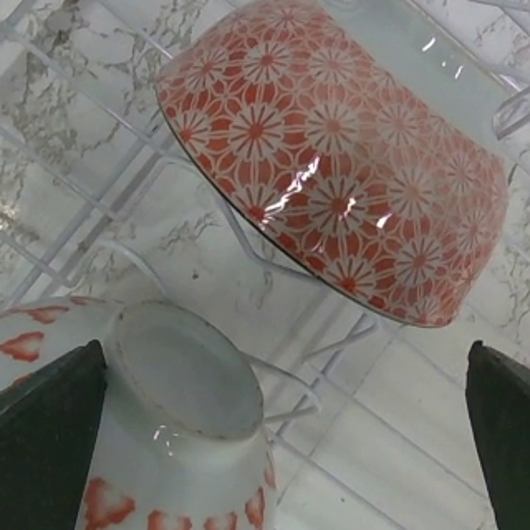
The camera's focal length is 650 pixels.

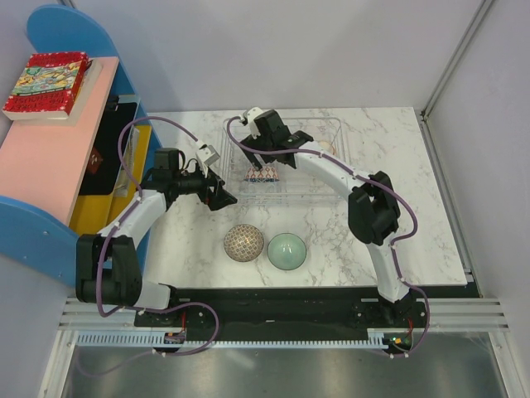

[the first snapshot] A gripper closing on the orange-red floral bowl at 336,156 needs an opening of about 67 mm.
